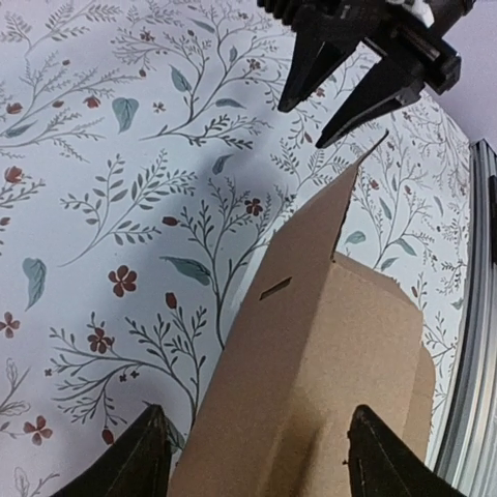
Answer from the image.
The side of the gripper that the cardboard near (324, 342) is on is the right.
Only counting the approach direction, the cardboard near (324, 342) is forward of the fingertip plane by 3 centimetres.
